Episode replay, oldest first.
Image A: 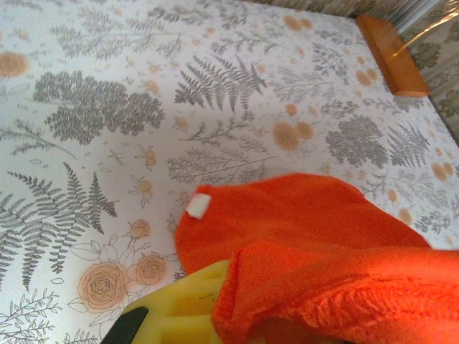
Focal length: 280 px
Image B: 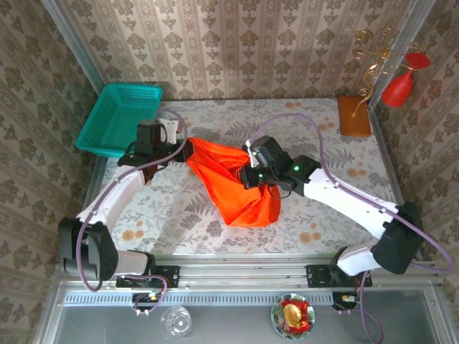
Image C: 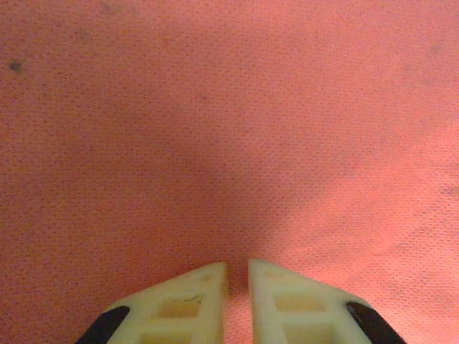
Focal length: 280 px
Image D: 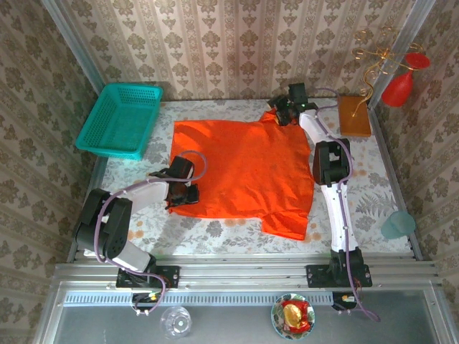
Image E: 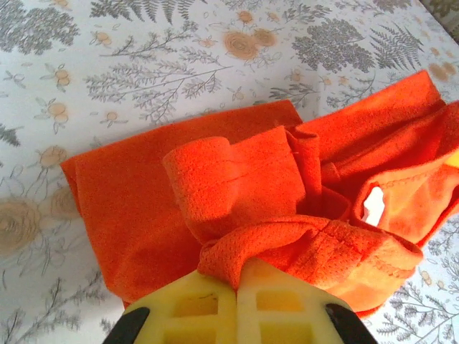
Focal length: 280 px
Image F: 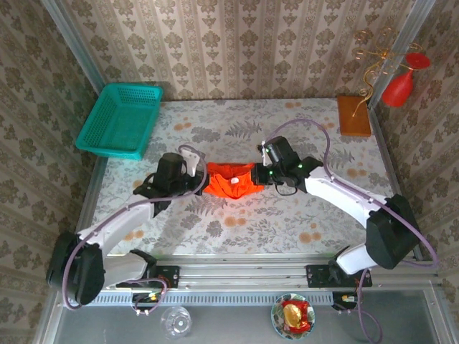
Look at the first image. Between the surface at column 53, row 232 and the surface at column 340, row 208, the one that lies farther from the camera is the surface at column 340, row 208.
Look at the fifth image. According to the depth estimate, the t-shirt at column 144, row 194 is 21 centimetres from the camera.
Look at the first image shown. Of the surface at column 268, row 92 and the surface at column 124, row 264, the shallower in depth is the surface at column 124, row 264.
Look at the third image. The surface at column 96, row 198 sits 8 centimetres from the camera.
